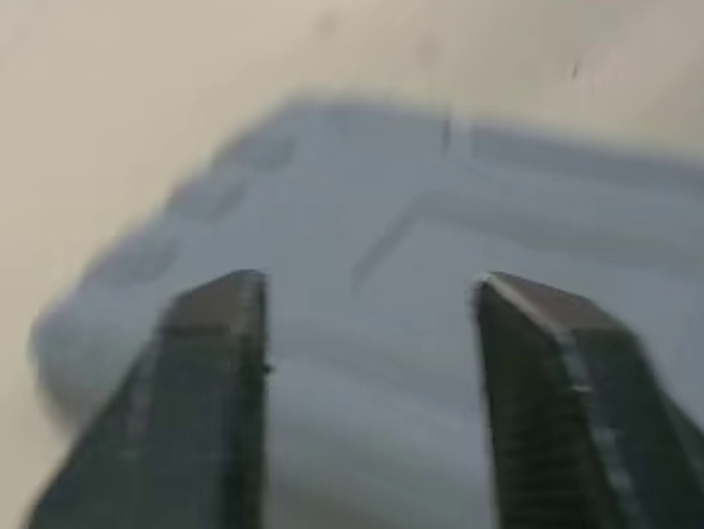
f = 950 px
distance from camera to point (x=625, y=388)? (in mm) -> 69 mm
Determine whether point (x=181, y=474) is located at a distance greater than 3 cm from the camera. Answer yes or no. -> yes
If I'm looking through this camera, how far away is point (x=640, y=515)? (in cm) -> 6.0 cm
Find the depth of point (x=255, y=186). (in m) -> 0.243 m
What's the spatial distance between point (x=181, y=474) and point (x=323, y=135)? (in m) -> 0.202 m
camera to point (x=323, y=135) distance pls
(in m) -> 0.258 m
